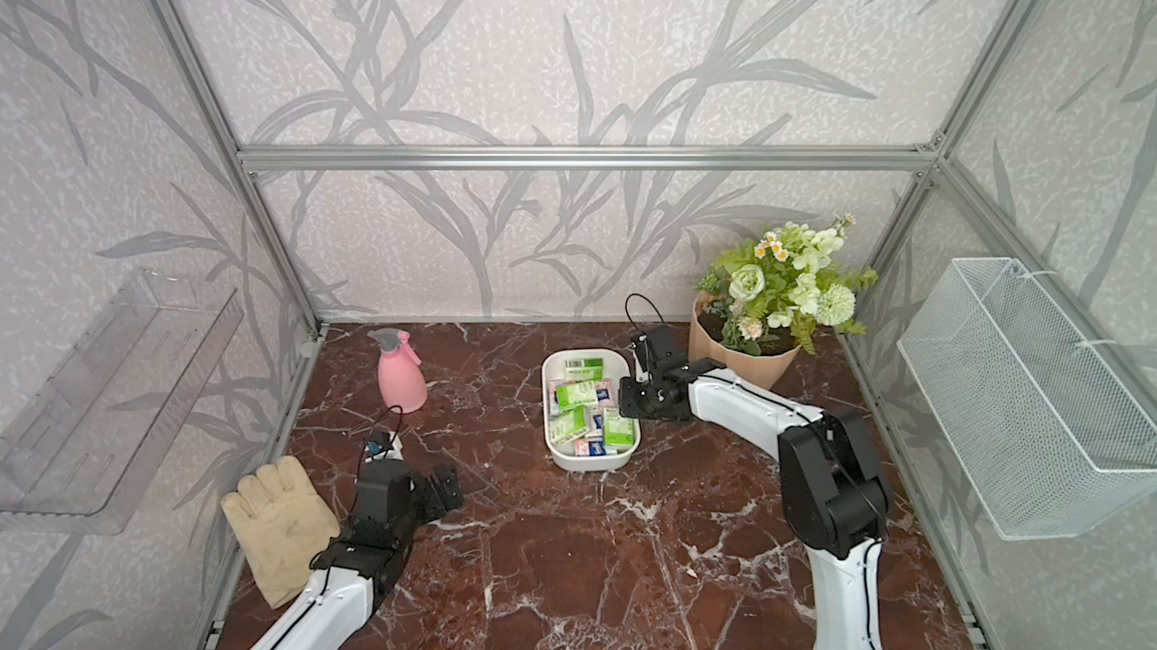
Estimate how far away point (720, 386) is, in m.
0.70
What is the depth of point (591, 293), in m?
1.22
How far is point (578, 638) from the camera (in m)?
0.82
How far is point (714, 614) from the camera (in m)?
0.84
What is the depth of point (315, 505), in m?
0.94
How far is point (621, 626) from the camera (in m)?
0.83
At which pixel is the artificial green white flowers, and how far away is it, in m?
(763, 286), 0.898 m
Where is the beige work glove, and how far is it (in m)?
(277, 518), 0.933 m
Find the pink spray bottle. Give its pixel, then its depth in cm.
(400, 373), 100.7 cm
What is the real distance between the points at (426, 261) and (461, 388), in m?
0.27
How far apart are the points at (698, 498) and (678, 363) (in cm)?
28.5
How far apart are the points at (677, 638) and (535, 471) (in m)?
0.35
